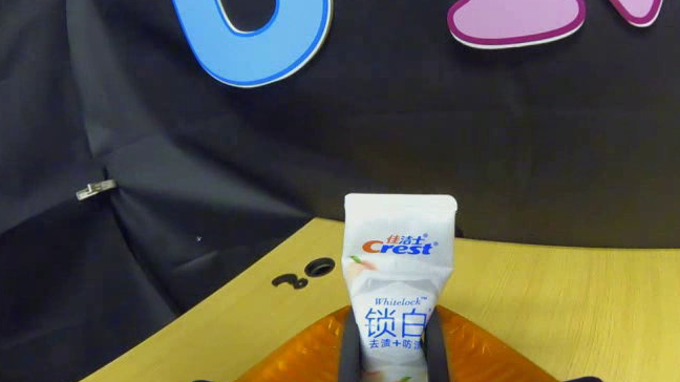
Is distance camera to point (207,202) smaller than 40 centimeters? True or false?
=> false
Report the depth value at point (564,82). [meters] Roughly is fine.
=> The camera is 0.24 meters from point (564,82).
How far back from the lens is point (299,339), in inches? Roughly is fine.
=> Depth: 5 inches.
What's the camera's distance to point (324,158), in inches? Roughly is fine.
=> 20 inches or so.
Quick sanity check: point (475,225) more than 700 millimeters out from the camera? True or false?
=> false
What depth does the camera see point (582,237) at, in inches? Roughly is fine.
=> It's roughly 14 inches from the lens.
